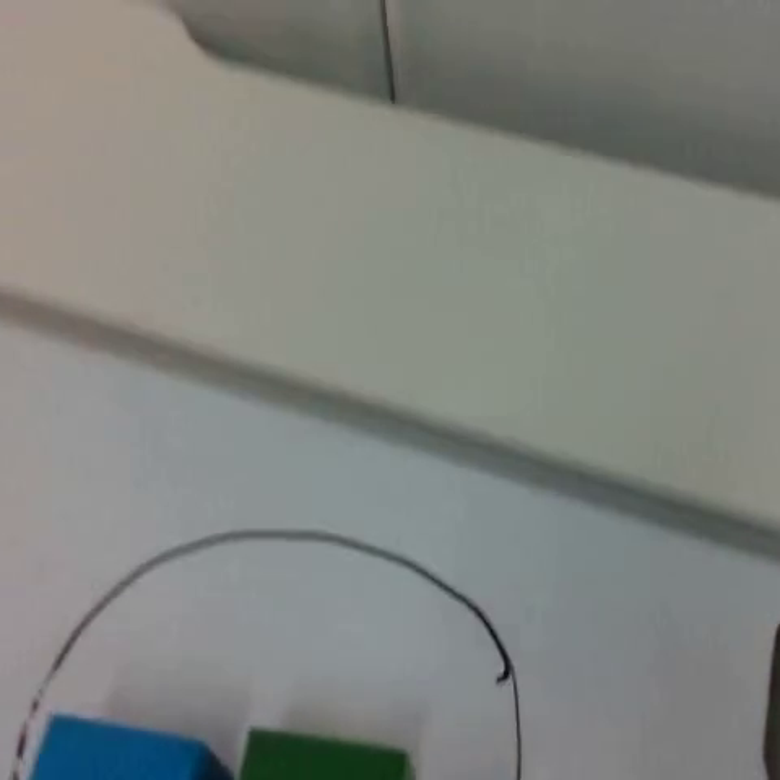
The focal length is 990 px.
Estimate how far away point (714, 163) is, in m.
0.528
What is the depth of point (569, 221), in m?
0.486
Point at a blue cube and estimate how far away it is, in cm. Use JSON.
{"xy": [83, 748], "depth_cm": 31.2}
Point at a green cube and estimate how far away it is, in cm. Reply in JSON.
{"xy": [275, 756], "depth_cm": 30.9}
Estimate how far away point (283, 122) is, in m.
0.517
